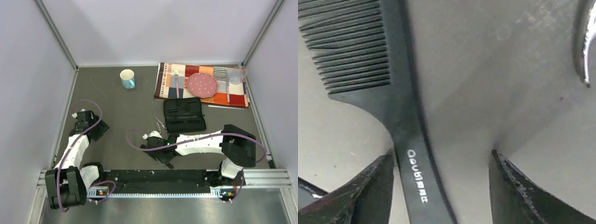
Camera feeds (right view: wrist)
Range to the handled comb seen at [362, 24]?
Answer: 11.8 cm
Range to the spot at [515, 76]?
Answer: 13.0 cm
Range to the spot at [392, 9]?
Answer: 11.5 cm
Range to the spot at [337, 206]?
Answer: 9.0 cm
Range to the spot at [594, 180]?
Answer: 15.8 cm
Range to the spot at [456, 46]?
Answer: 12.3 cm
